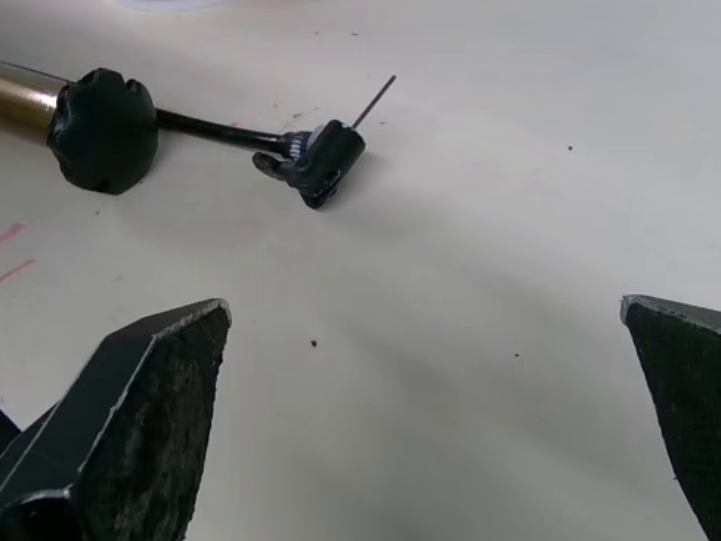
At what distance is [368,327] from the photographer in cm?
18.0

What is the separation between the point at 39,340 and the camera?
18.8 centimetres

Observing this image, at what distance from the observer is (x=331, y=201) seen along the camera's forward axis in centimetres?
21.9

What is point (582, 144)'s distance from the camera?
22.9 centimetres

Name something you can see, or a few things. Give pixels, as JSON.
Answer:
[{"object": "needle", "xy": [374, 101]}]

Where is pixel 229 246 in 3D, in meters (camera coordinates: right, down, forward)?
(-0.047, -0.009, 0.209)

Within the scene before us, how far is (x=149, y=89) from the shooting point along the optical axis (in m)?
0.281

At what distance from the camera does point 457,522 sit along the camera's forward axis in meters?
0.135

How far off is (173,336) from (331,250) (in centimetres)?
12.7

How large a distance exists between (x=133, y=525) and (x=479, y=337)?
125 millimetres

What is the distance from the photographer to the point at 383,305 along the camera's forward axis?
0.186 m

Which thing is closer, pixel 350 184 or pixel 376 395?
pixel 376 395

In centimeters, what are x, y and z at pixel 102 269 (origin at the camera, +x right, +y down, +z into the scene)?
(-9.2, 0.0, 20.7)

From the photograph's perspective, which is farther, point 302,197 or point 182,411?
point 302,197

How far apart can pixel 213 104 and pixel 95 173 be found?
0.071 m

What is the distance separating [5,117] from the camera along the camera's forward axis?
0.245m

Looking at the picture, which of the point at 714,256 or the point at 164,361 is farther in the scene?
the point at 714,256
